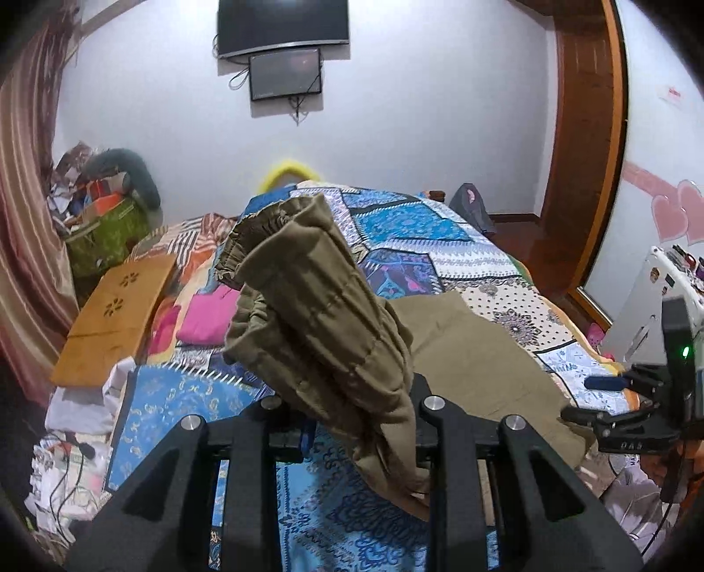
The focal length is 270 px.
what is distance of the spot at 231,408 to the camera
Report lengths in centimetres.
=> 28.8 cm
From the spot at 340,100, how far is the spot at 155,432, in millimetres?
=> 1662 mm
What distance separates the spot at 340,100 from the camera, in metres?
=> 1.314 m
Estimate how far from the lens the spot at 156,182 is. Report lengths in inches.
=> 50.5 in
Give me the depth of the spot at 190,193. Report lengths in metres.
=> 1.405 m
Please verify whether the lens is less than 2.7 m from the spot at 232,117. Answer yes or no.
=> Yes
